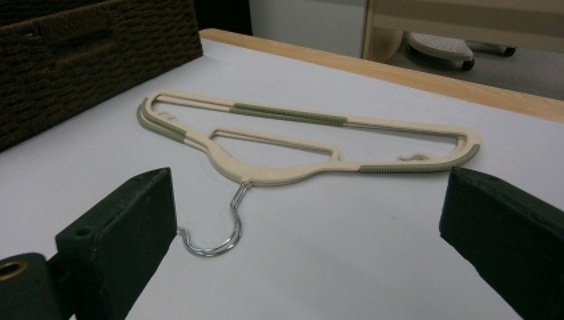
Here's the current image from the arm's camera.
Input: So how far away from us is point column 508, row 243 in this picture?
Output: Approx. 69 millimetres
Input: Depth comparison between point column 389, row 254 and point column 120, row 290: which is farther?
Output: Point column 389, row 254
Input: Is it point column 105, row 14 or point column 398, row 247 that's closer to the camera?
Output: Point column 398, row 247
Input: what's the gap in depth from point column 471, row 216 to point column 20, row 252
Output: Approx. 169 millimetres
